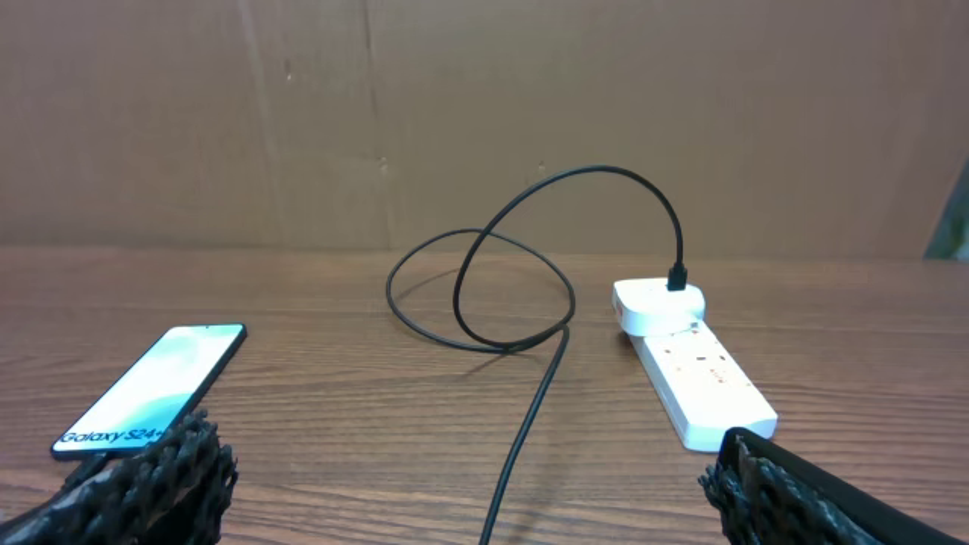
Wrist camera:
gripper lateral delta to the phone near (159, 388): 25.6 cm to the left
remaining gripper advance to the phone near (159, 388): 24.0 cm
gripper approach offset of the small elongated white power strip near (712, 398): 20.0 cm
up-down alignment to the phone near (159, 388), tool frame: 17.5 cm down
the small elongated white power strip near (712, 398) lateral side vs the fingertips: Right
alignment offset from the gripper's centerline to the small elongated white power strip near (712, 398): 15.9 cm to the right, then 15.0 cm down
